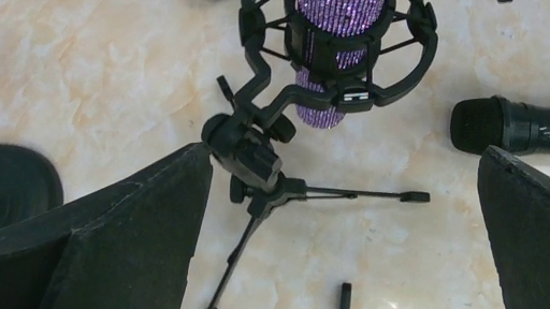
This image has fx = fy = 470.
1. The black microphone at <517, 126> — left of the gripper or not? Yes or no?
no
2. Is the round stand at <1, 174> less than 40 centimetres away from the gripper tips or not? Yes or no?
yes
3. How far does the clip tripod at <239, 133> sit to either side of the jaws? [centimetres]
Roughly 4.0 centimetres to the left.
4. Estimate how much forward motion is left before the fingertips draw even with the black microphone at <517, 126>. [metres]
Around 0.123 metres to go.
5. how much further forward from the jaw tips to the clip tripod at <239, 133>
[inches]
Roughly 1.1 inches ahead of the tips.
